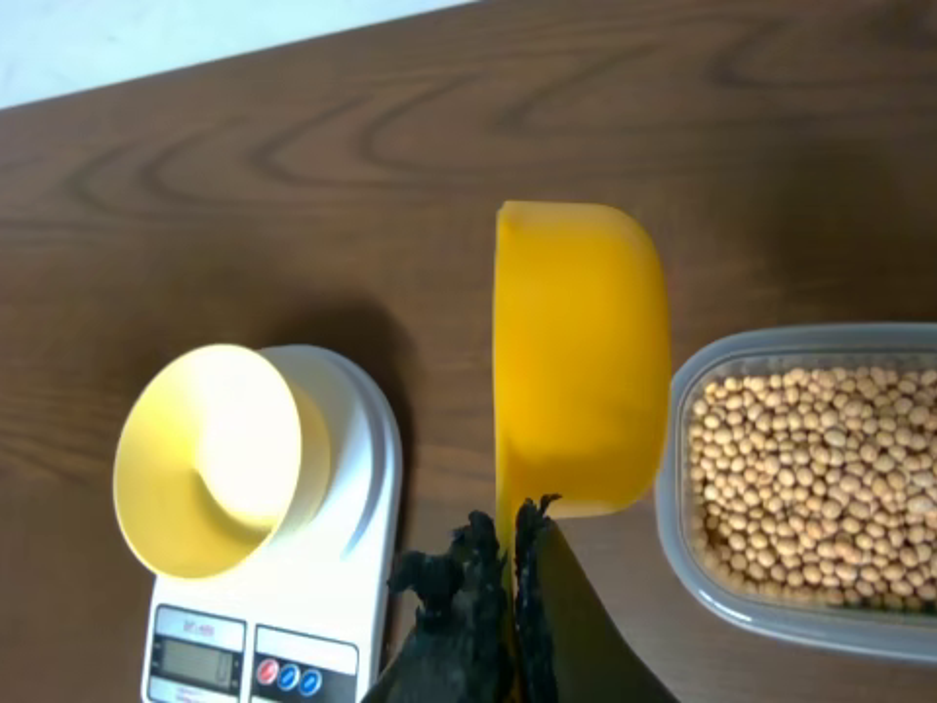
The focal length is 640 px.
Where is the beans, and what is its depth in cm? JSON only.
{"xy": [887, 479], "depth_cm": 24.5}
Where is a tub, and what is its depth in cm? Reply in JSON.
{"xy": [887, 336], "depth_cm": 25.0}
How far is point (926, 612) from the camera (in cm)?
23.3
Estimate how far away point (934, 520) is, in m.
0.24
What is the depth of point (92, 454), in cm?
45.7
